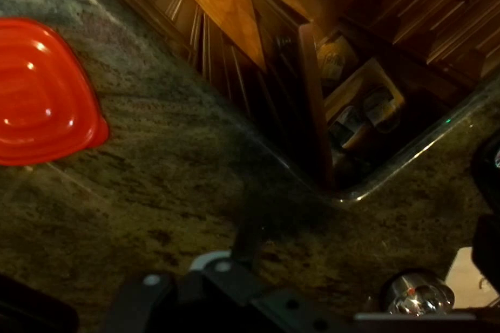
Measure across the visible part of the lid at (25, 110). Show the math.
True size ≈ 16.6 cm
Endpoints: (25, 19), (25, 165)
Size in the image = 165 - 19 = 146 px
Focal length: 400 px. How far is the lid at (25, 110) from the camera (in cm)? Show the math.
Distance = focal length * true size / size in the image = 400 * 16.6 / 146 = 45.5 cm
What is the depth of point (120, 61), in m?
0.441
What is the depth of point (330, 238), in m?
0.630
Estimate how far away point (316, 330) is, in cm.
8.3
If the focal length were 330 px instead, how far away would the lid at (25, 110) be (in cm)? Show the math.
Distance = focal length * true size / size in the image = 330 * 16.6 / 146 = 37.5 cm
